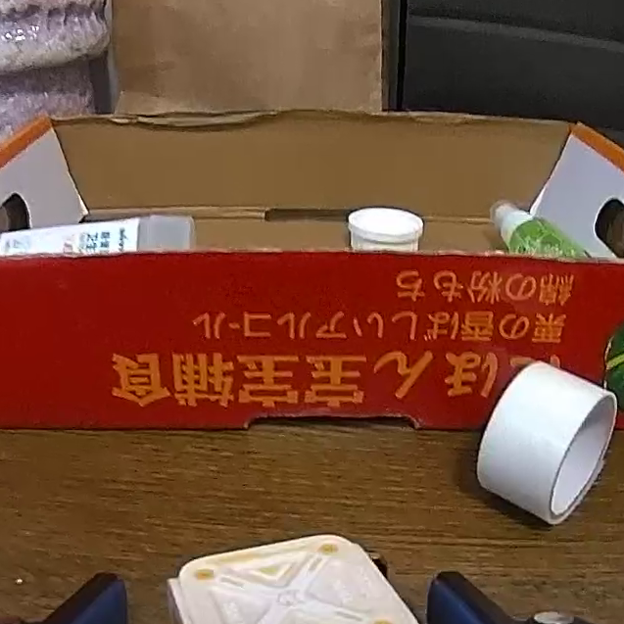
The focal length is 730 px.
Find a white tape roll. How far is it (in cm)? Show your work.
Pixel: (547, 450)
Edge pixels: (514, 505), (578, 377)
Span in pixels = √((578 − 514)² + (505 − 377)²) = 143 px
Real span ≈ 4.1 cm
Depth = focal length × real span / span in pixels = 730 × 4.1 / 143 = 20.9 cm
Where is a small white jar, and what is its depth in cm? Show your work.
Pixel: (385, 230)
Edge pixels: (348, 230), (423, 230)
Span in pixels = 423 − 348 = 75 px
Real span ≈ 4.0 cm
Depth = focal length × real span / span in pixels = 730 × 4.0 / 75 = 38.9 cm
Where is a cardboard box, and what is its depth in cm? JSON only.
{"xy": [324, 360], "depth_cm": 23.5}
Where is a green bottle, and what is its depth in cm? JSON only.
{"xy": [538, 236], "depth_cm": 33.8}
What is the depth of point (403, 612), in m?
0.124
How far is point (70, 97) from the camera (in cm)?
48.8
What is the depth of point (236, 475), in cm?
23.5
